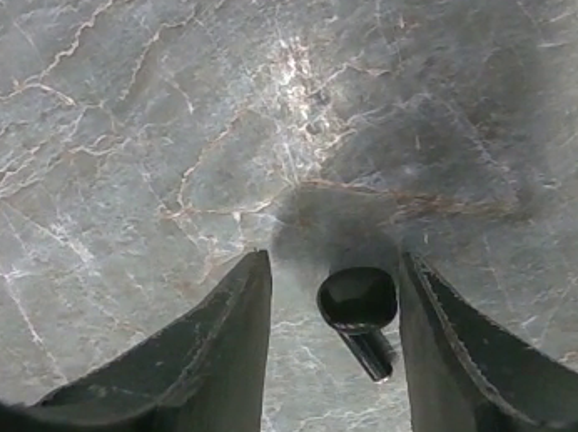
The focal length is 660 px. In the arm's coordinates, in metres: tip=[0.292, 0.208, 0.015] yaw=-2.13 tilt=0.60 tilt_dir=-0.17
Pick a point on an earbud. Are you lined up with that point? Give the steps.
Earbud: at (361, 311)
Spot straight below the gripper: (343, 255)
Error right in the picture ≈ 0.006 m
Error up in the picture ≈ -0.010 m
Picture right, in the arm's axes = (cos(yaw), sin(yaw)) = (cos(-2.13), sin(-2.13)) = (-0.531, -0.848)
Picture up, in the arm's axes = (-sin(yaw), cos(yaw)) = (0.848, -0.531)
Move = error right × picture right + error up × picture up = 0.006 × (-0.531, -0.848) + (-0.010) × (0.848, -0.531) = (-0.012, 0.000) m
Goal = tip + move = (0.292, 0.208) + (-0.012, 0.000) = (0.280, 0.208) m
Length of the move = √((-0.012)² + 0.000²) = 0.012 m
Lined up (within 0.02 m)? 0.012 < 0.02, so yes
